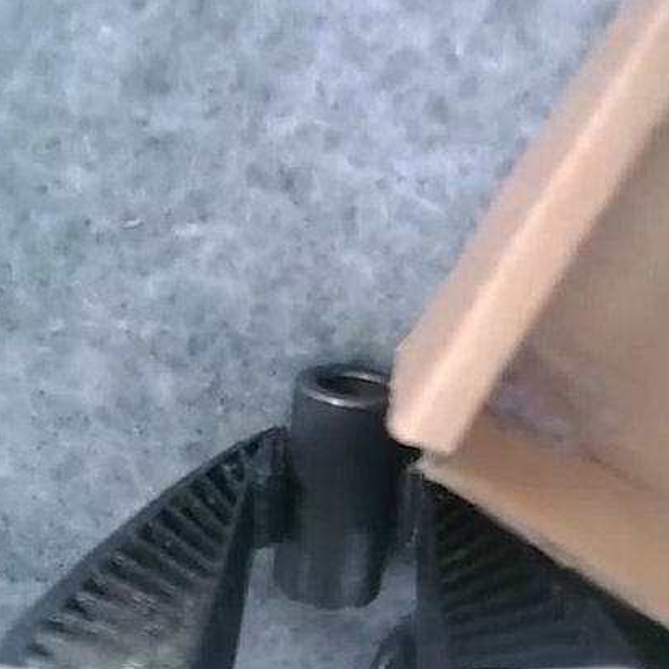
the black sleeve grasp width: 0.02m
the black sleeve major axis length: 0.04m
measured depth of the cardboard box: 0.13m
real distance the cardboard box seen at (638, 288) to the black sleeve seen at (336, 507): 0.07m
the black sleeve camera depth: 0.12m
